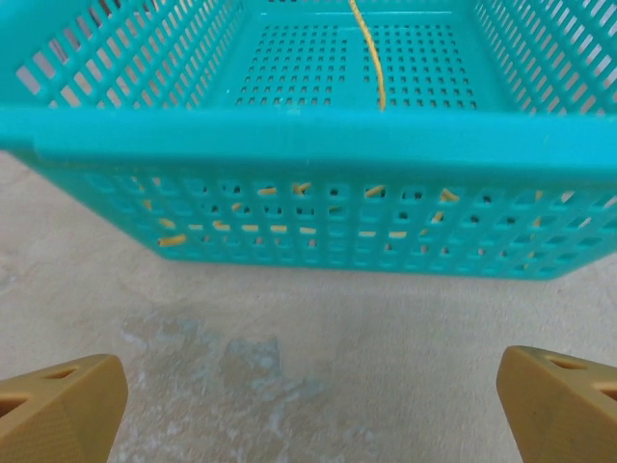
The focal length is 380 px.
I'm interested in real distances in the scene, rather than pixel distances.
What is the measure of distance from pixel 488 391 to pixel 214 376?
106mm

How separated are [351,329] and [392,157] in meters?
0.10

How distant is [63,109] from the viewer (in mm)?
82

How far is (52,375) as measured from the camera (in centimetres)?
8.0

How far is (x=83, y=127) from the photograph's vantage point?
0.08 m

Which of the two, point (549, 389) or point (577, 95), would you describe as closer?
point (549, 389)

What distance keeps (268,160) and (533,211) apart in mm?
81

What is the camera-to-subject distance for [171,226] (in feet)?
0.48

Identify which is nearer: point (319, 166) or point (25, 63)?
point (319, 166)

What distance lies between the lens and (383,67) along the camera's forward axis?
0.29 m

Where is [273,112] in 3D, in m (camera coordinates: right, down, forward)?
(-0.006, -0.024, 0.077)

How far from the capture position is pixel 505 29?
0.859 ft

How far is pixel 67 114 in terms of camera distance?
0.267 feet

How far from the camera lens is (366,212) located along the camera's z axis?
0.12 metres

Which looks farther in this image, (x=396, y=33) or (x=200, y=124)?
(x=396, y=33)

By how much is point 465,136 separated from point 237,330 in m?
0.12

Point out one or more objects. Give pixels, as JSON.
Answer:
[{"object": "yellow cable", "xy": [376, 61]}]

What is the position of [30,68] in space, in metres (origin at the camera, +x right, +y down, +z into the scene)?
(-0.098, -0.058, 0.133)
